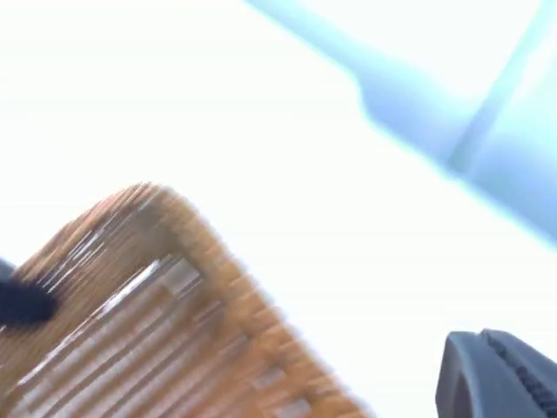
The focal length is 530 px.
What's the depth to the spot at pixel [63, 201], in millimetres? Roughly 535 mm
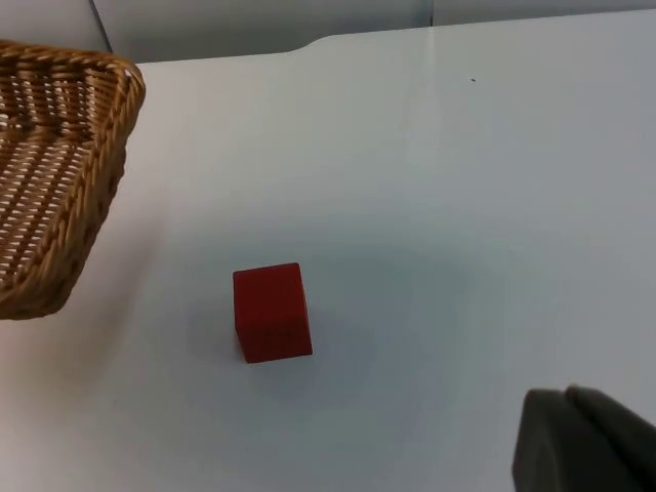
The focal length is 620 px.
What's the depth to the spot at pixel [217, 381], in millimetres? Roughly 449 mm
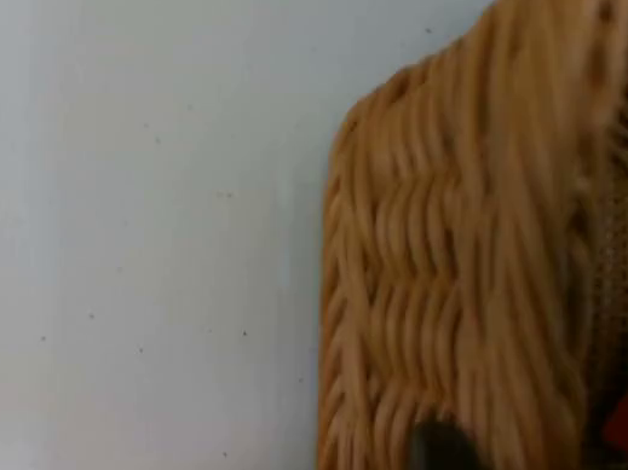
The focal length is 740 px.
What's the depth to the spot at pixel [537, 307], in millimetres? Roughly 104 mm
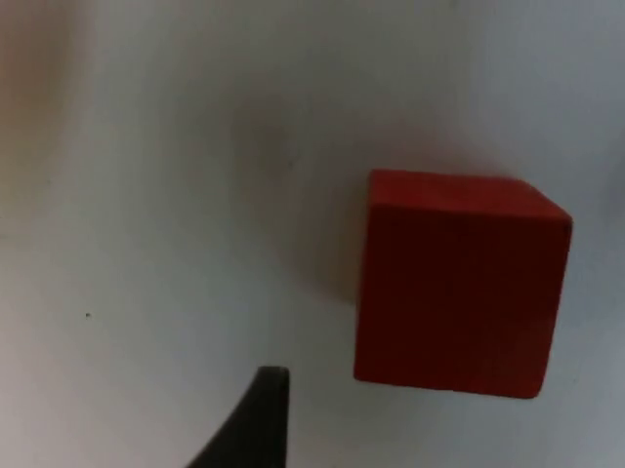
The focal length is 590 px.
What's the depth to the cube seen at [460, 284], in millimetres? Roughly 153 mm
